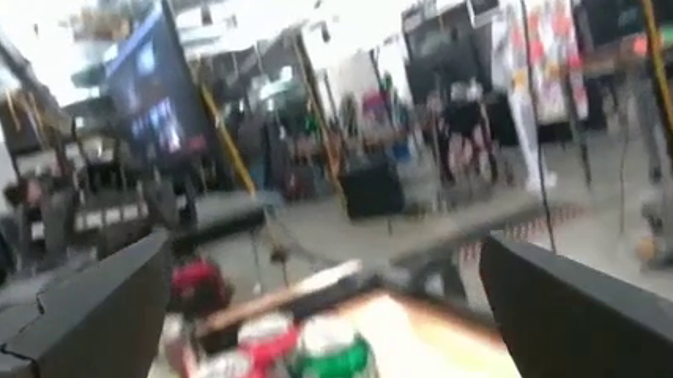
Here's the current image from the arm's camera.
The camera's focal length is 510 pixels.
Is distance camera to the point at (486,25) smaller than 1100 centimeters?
yes
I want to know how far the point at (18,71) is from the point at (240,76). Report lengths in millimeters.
approx 2200 millimeters
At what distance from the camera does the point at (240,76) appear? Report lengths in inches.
Close to 213.0 inches.
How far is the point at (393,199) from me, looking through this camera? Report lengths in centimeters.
I'd say 522.4 centimeters.
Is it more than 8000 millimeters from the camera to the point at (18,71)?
no
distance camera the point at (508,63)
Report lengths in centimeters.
Maybe 510.0 centimeters.
